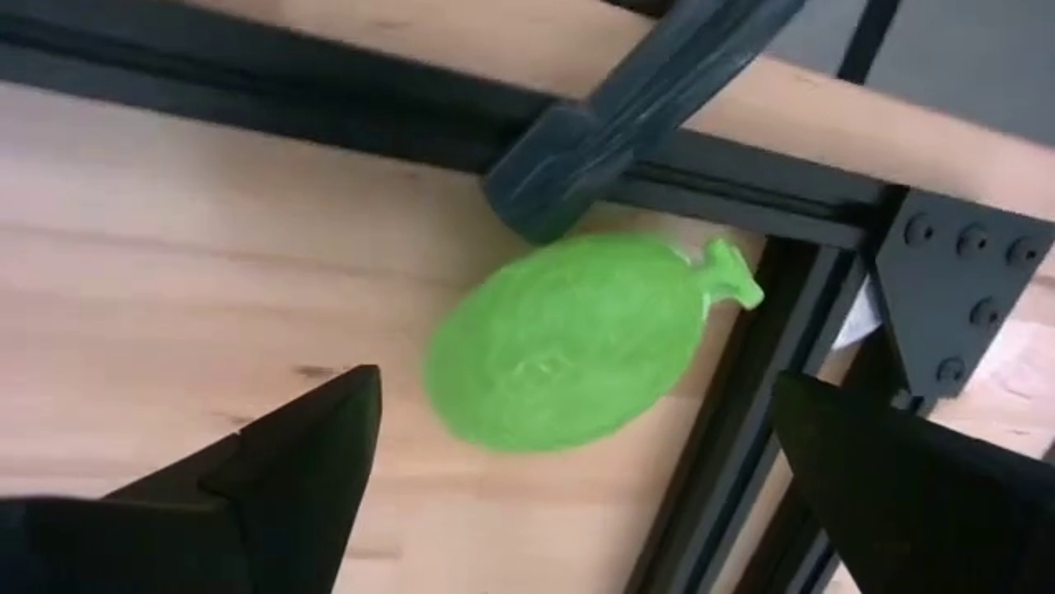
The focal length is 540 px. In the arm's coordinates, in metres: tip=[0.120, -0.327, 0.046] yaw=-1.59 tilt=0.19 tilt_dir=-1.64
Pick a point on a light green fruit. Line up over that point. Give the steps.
Light green fruit: pixel (561, 339)
Going straight down, the gripper lands at: (563, 367)
Error right in the picture ≈ 0.000 m
Error up in the picture ≈ 0.006 m
Picture right, in the arm's axes = (cos(yaw), sin(yaw)) = (cos(-1.59), sin(-1.59)) = (-0.019, -1.000)
Picture up, in the arm's axes = (-sin(yaw), cos(yaw)) = (1.000, -0.019)
Move = error right × picture right + error up × picture up = 0.000 × (-0.019, -1.000) + 0.006 × (1.000, -0.019) = (0.006, 0.000) m
Target = tip + move = (0.120, -0.327) + (0.006, 0.000) = (0.126, -0.327) m
Length of the move = √(0.006² + 0.000²) = 0.006 m
Lined up before moving (within 0.02 m)? 0.006 < 0.02, so yes
